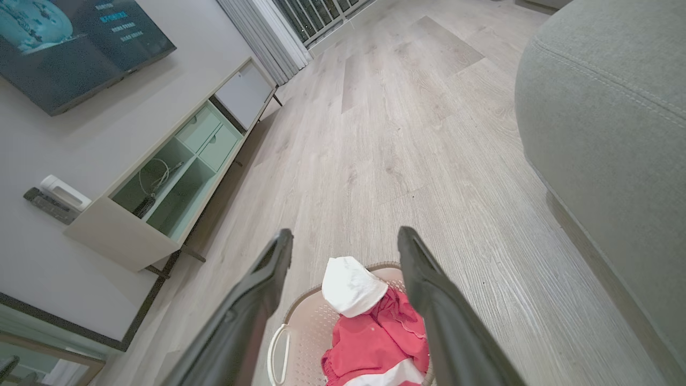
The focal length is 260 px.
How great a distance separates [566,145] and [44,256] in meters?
1.763

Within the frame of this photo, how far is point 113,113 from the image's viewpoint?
1.617 metres

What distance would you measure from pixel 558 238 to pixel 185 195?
1.878 meters

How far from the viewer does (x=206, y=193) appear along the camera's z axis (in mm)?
1502

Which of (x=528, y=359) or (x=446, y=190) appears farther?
(x=446, y=190)

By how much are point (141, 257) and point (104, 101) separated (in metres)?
1.050

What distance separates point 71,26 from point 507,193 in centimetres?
229.2

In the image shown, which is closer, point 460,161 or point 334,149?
point 460,161

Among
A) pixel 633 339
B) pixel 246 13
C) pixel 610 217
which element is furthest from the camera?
pixel 246 13

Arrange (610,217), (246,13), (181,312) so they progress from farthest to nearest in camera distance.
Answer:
(246,13) > (181,312) > (610,217)

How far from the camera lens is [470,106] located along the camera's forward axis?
3.145 feet

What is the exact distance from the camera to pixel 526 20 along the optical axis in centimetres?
114.3

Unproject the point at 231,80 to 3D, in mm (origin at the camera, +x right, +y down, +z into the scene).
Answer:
(-879, -904, 2120)

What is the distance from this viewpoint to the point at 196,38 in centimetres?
264.1

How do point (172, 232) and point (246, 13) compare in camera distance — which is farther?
point (246, 13)

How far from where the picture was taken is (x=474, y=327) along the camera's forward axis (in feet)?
0.215

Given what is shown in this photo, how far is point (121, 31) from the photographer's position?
1.726m

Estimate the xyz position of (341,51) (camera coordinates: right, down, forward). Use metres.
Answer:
(-0.015, -1.669, 3.113)

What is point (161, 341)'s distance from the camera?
1105 mm

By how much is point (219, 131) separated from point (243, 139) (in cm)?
21.6

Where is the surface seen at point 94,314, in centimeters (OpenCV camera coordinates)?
(-112.2, 54.2, 117.5)

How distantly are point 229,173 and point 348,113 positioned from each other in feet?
3.936

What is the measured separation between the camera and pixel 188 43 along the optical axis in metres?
2.493
